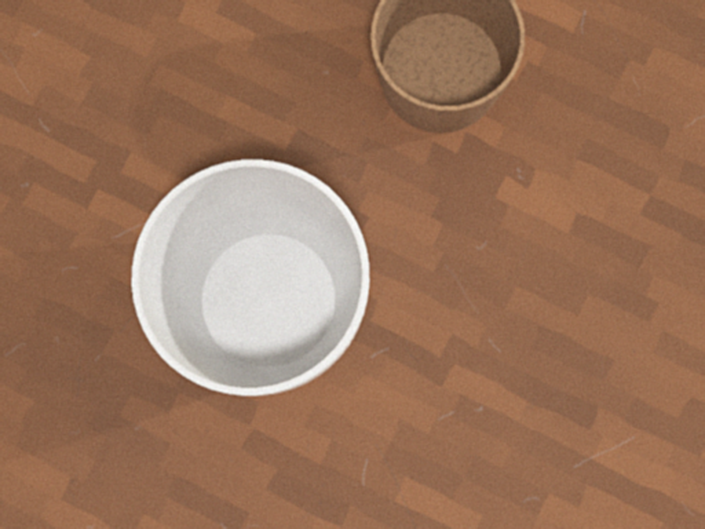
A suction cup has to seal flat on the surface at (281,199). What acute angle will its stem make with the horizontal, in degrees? 10
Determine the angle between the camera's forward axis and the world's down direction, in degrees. 9
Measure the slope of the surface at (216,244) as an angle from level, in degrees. 70
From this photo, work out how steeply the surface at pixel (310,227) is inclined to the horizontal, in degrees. 73
